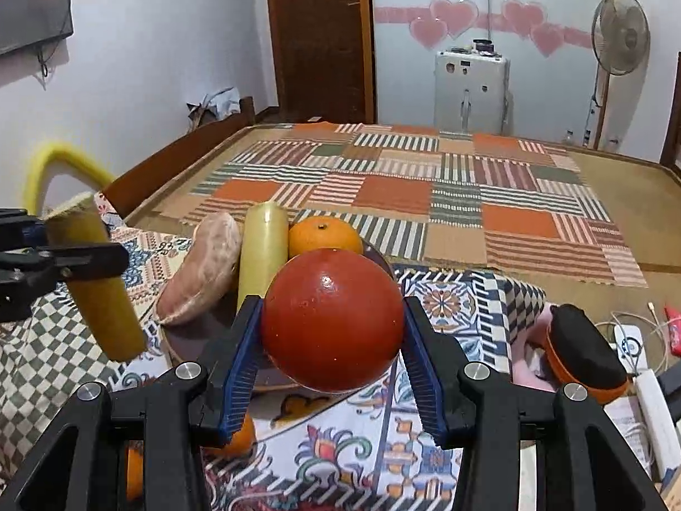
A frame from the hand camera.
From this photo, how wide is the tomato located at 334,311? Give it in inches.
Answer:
1.7
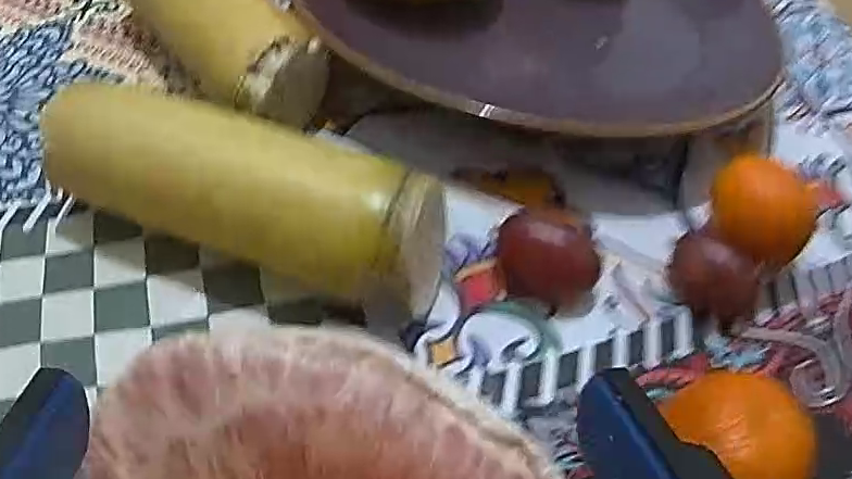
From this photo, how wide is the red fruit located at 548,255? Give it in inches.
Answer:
0.9
